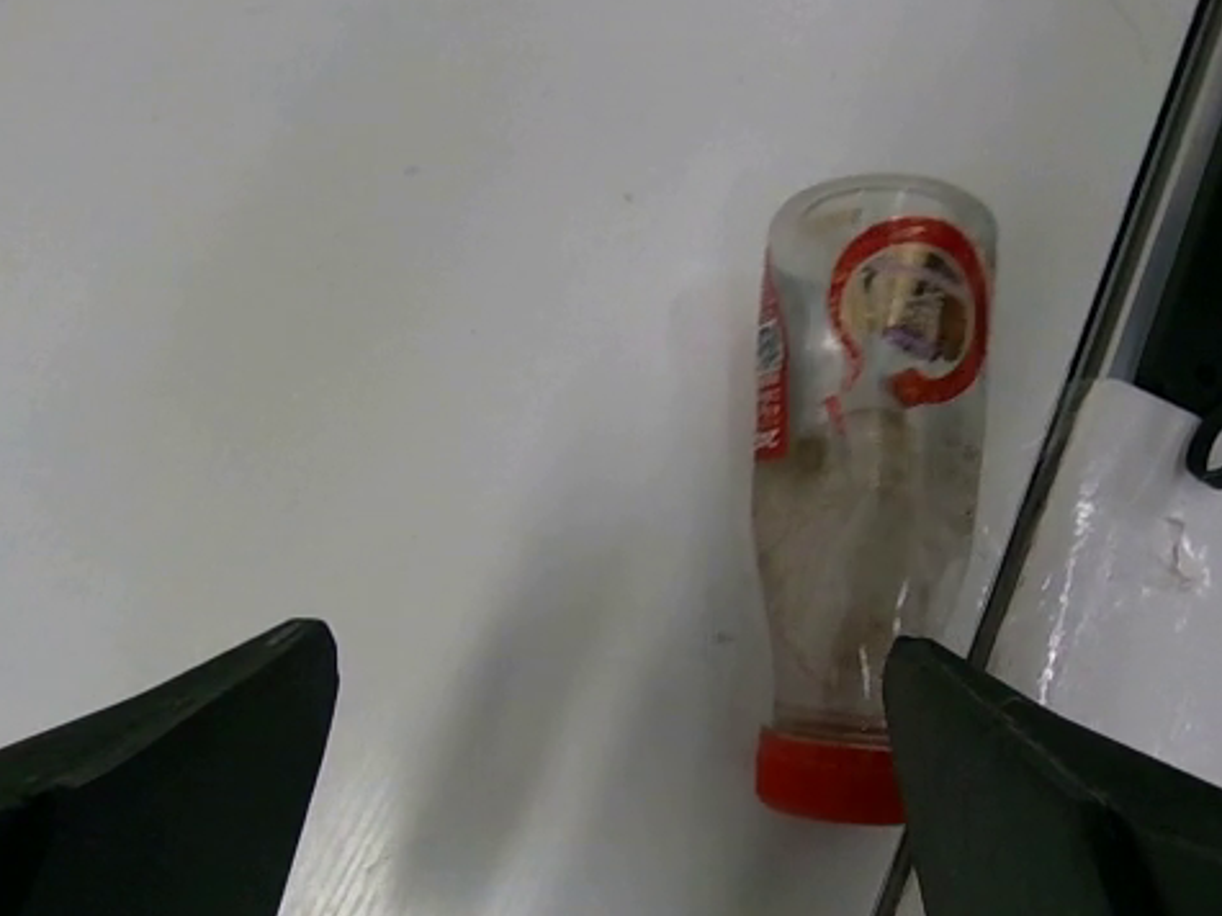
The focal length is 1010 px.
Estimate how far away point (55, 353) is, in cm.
26.8
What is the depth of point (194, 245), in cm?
27.9
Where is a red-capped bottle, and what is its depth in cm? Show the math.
Position in the image: (865, 487)
Opposite edges: (851, 821), (882, 176)
Size in pixels = sqrt((882 - 851)**2 + (821 - 176)**2) = 646 px
Actual size ~ 15.0 cm
Depth = focal length * actual size / size in pixels = 1010 * 15.0 / 646 = 23.5 cm
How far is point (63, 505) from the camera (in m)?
0.259
